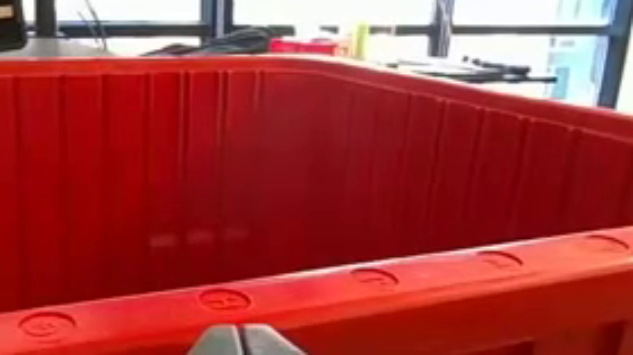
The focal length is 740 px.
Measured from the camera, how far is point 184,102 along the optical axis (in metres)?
0.387

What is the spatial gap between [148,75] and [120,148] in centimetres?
4.0

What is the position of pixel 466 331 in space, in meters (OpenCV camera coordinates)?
(0.028, 0.029, 0.146)

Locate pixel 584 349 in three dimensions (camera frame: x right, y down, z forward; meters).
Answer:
(0.058, 0.038, 0.173)

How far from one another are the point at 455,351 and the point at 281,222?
0.278 meters

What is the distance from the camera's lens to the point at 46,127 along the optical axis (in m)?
0.345

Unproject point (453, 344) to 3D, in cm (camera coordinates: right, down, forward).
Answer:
(2.5, 3.2, 14.5)

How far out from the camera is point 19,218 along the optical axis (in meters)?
0.345

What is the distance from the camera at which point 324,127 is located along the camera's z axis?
16.00 inches

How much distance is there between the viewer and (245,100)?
408 millimetres

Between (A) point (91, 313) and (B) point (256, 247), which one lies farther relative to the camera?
(B) point (256, 247)

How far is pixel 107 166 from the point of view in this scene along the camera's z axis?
0.367 meters

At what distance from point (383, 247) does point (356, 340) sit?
242mm

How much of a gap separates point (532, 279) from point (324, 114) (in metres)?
0.262

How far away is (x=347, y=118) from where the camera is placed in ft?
1.297

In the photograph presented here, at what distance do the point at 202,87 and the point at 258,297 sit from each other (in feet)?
0.904

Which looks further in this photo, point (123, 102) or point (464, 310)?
point (123, 102)

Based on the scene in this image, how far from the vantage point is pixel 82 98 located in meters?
0.354

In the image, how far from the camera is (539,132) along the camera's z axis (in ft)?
1.054

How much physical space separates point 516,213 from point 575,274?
17.0cm
